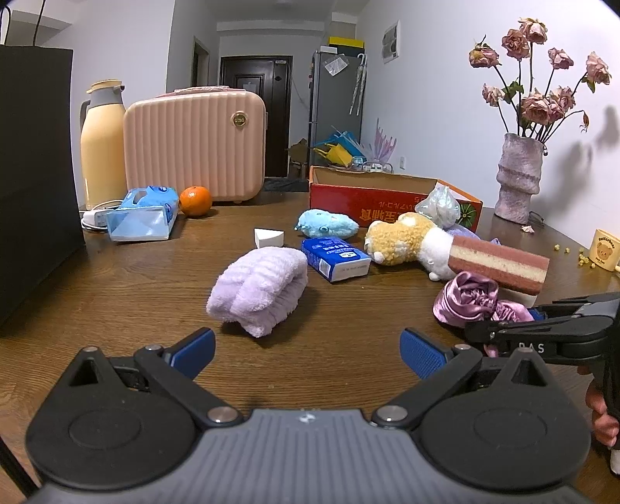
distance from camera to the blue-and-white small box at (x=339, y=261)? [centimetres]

31.4 centimetres

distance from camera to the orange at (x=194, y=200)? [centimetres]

48.8 centimetres

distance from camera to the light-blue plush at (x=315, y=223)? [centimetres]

41.2 centimetres

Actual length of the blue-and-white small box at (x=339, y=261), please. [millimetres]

84 millimetres

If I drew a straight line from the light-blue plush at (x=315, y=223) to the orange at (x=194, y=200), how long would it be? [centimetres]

23.4 centimetres

